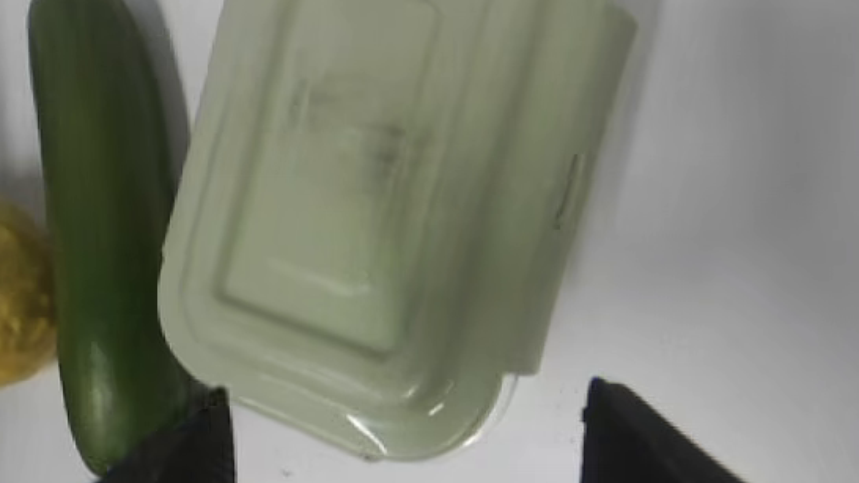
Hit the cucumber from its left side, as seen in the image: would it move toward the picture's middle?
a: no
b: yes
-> b
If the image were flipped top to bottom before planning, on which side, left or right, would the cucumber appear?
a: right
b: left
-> b
